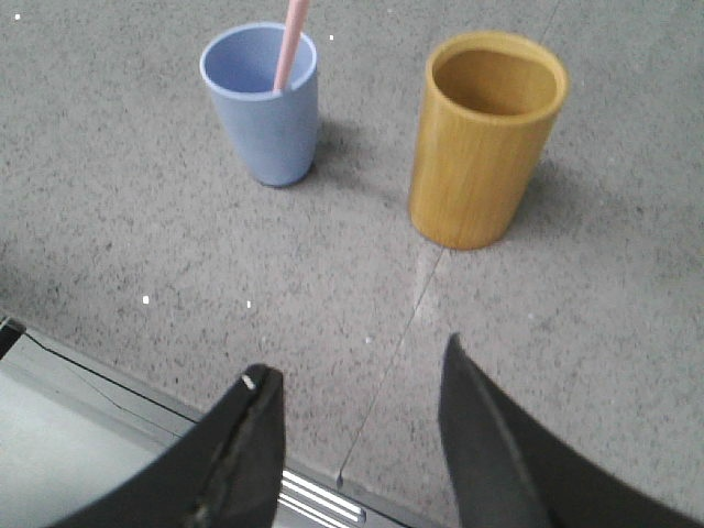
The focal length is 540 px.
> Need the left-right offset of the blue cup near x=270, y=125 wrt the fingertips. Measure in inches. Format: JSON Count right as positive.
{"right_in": -2.3}
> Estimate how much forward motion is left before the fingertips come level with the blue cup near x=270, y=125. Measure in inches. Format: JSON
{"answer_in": 10.8}
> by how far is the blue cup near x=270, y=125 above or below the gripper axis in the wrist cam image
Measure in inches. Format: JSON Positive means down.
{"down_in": -0.9}
